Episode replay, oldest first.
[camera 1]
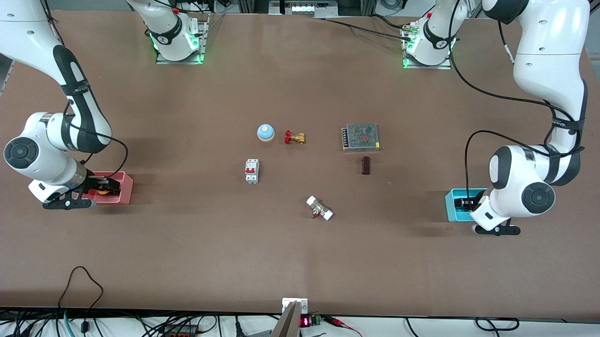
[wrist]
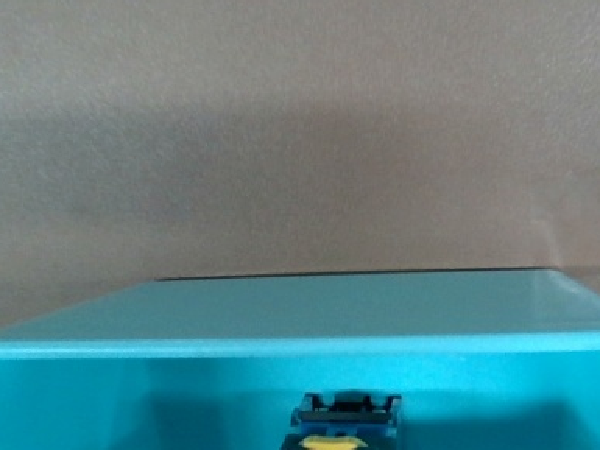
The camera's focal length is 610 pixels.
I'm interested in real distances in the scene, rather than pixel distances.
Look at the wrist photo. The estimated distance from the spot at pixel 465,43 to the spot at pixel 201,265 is 96 mm.
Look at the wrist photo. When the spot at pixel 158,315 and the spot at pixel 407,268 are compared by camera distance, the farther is the spot at pixel 407,268.
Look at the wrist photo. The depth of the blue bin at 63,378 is 154 mm.
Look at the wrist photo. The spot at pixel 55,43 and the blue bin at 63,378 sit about 91 mm from each other.
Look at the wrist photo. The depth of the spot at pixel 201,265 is 182 mm.
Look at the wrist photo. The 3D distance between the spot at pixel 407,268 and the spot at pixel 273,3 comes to 78 mm.
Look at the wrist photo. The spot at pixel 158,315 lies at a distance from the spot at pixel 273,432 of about 72 mm.
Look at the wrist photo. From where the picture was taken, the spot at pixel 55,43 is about 179 mm away.
